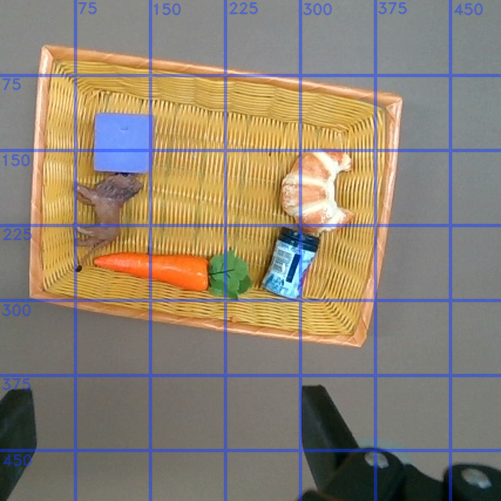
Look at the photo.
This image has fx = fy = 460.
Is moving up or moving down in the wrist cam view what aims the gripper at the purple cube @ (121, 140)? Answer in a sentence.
I'd say up.
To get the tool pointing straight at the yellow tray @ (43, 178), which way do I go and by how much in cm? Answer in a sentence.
It needs 16 cm left and 7 cm up.
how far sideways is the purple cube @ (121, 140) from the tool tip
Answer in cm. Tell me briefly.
Close to 7 cm left.
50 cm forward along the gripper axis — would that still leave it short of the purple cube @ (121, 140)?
no
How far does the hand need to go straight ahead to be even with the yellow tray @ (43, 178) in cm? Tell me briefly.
Estimated 35 cm.
